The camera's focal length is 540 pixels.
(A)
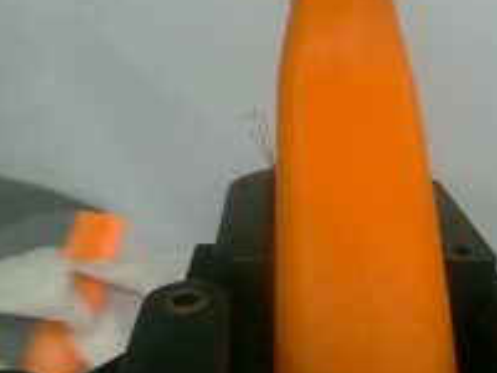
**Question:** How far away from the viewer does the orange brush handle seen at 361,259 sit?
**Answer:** Roughly 7.4 cm

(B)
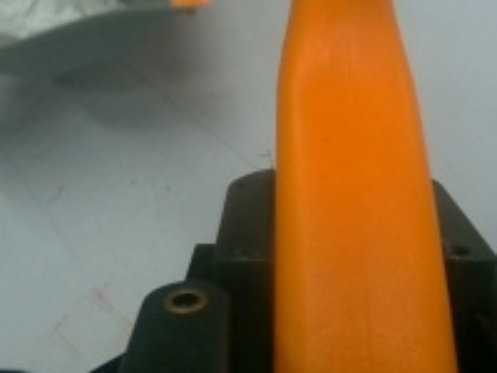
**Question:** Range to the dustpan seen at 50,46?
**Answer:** Roughly 25.1 cm

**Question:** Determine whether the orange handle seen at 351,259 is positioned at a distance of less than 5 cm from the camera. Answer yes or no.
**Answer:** No

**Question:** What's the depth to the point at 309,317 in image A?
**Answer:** Roughly 7.1 cm

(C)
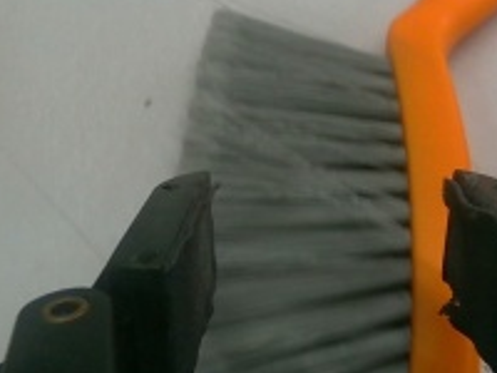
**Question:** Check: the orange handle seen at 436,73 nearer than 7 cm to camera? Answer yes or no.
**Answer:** No

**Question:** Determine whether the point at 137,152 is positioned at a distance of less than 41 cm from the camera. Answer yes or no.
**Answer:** Yes

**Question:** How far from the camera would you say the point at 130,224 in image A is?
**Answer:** Roughly 21.0 cm

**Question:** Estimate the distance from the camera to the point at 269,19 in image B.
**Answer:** Roughly 33.4 cm

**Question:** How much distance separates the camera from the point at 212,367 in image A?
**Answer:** Roughly 6.0 cm

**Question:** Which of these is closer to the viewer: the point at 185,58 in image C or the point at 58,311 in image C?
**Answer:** The point at 58,311 in image C

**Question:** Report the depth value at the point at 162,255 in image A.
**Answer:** Roughly 20.1 cm

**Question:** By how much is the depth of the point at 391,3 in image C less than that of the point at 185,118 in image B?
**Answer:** 11.3 cm

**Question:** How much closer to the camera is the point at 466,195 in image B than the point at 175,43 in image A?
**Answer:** 4.4 cm

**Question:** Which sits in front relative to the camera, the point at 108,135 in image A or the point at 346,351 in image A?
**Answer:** The point at 346,351 in image A

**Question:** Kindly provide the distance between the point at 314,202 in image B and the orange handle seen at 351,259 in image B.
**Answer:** Roughly 1.0 cm

